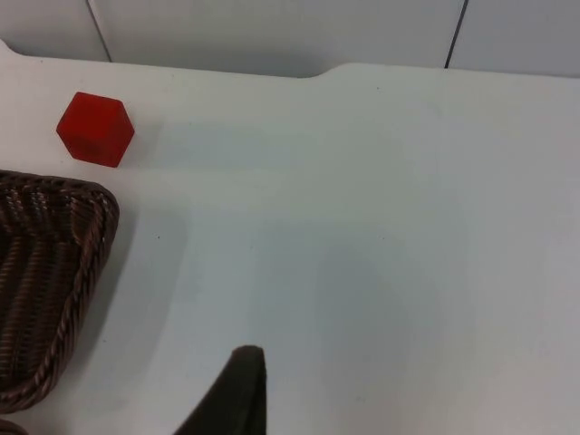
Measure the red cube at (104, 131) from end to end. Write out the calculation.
True size ≈ 7.0 cm
Endpoints: (60, 121), (131, 137)
Size in the image = √((131 − 60)² + (137 − 121)²) = 73 px
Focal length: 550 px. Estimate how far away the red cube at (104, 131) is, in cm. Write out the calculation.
Depth = focal length × true size / size in the image = 550 × 7.0 / 73 = 52.7 cm
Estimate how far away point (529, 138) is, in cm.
57.2
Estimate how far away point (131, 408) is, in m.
0.45
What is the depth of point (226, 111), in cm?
59.9
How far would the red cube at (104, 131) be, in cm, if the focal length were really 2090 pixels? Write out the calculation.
Depth = focal length × true size / size in the image = 2090 × 7.0 / 73 = 200.4 cm
